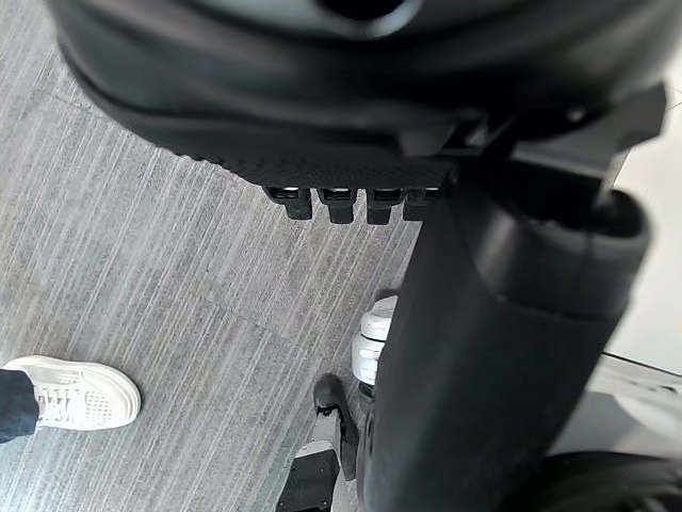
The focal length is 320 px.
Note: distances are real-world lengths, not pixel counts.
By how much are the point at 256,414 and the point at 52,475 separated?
17.54 inches

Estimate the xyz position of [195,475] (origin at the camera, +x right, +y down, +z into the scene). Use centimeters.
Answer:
(-30.7, 38.3, 60.5)

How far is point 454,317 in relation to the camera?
0.051 meters

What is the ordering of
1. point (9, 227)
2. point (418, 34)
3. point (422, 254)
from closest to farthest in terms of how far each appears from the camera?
point (418, 34), point (422, 254), point (9, 227)

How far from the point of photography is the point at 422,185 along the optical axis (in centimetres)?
7.5

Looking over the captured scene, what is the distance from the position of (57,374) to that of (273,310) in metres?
0.379

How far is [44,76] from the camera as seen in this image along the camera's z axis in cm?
58.2

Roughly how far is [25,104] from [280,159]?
86.0 centimetres

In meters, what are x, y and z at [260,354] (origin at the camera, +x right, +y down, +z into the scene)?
(-0.179, 0.151, 0.593)

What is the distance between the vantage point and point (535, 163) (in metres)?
0.047

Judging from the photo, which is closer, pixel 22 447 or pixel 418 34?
pixel 418 34

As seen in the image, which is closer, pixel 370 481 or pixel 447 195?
pixel 447 195

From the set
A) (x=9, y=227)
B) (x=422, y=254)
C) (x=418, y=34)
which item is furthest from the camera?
(x=9, y=227)

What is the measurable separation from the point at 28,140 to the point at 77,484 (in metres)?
0.676

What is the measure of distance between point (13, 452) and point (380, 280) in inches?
32.27

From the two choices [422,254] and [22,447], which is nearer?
[422,254]

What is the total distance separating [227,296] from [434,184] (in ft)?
1.916

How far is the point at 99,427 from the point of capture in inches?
21.89

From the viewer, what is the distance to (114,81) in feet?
0.158

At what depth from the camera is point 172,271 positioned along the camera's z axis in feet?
1.939

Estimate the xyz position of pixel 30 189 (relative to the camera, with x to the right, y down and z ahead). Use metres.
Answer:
(-0.612, -0.159, 0.585)

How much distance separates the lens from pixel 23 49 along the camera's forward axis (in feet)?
1.910

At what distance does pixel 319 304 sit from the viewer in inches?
23.23
